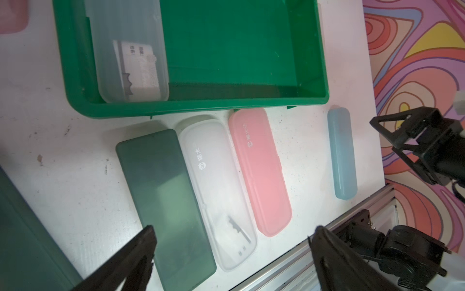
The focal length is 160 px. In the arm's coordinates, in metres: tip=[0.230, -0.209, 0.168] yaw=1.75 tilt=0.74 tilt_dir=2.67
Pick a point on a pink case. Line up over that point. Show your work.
Pink case: pixel (249, 124)
Where the gripper would land: (183, 193)
Gap right in the image ≈ 0.107 m
Gap up in the image ≈ 0.096 m
Image right, in the arm's axes = (cos(yaw), sin(yaw)) = (cos(1.75), sin(1.75)) = (-0.178, 0.984)
Image up, in the arm's axes = (-sin(yaw), cos(yaw)) = (-0.984, -0.178)
Move = gap right · image right + gap up · image up = 0.107 · (-0.178, 0.984) + 0.096 · (-0.984, -0.178) = (-0.114, 0.088) m
Goal = tip + move = (0.230, -0.209) + (-0.114, 0.088) = (0.116, -0.121) m
Distance to move = √((-0.114)² + 0.088²) = 0.144 m
Lined up before the move (within 0.02 m)? 0.144 ≥ 0.02, so no
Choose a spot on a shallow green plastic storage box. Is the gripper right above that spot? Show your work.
Shallow green plastic storage box: pixel (244, 49)
Where the gripper would land: (183, 193)
Gap right in the image ≈ 0.104 m
Gap up in the image ≈ 0.226 m
Image right, in the arm's axes = (cos(yaw), sin(yaw)) = (cos(1.75), sin(1.75)) = (-0.178, 0.984)
Image up, in the arm's axes = (-sin(yaw), cos(yaw)) = (-0.984, -0.178)
Move = gap right · image right + gap up · image up = 0.104 · (-0.178, 0.984) + 0.226 · (-0.984, -0.178) = (-0.241, 0.062) m
Goal = tip + move = (0.230, -0.209) + (-0.241, 0.062) = (-0.011, -0.147) m
Distance to move = √((-0.241)² + 0.062²) = 0.249 m
Lined up (within 0.02 m)? 0.249 ≥ 0.02, so no
